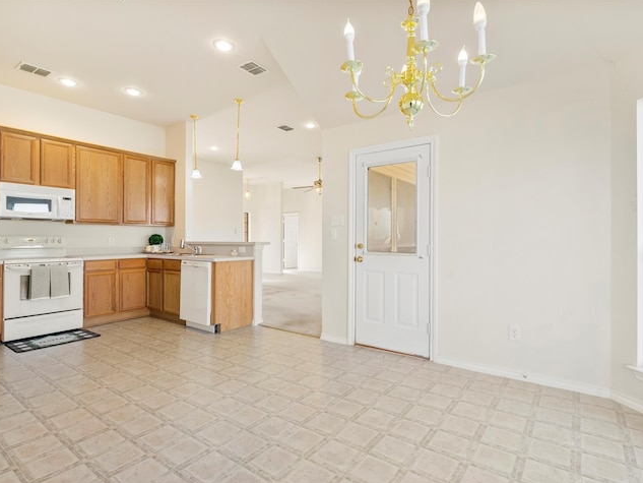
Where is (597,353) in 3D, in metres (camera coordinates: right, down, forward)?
(1.99, 0.80, 2.50)

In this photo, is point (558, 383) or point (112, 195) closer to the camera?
point (558, 383)

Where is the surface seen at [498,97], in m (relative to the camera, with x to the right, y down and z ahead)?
(1.45, -1.19, 2.86)

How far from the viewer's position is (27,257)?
4007 mm

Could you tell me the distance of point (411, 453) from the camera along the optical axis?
5.97ft

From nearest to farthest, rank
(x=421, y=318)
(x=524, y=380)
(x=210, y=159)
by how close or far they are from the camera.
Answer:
(x=524, y=380), (x=421, y=318), (x=210, y=159)

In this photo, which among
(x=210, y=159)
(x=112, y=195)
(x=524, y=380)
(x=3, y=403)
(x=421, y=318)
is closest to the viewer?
(x=3, y=403)

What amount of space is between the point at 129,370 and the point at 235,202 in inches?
240

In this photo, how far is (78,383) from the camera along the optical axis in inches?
104

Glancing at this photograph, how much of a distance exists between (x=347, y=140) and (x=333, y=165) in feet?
0.98

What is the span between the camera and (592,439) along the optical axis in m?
1.96

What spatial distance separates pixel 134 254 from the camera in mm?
4964

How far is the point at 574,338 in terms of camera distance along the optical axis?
8.45 ft

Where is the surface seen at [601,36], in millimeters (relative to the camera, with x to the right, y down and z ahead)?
(1853, -1357, 2304)

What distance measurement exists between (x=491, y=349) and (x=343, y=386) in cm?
130

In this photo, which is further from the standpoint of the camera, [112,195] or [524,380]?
[112,195]

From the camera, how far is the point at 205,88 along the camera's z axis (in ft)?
13.5

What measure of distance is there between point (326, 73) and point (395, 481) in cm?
311

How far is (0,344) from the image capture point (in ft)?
11.8

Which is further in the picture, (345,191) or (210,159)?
(210,159)

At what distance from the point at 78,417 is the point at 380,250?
2725 millimetres

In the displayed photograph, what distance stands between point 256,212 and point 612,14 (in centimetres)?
1022

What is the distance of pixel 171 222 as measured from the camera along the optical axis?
5.40 meters
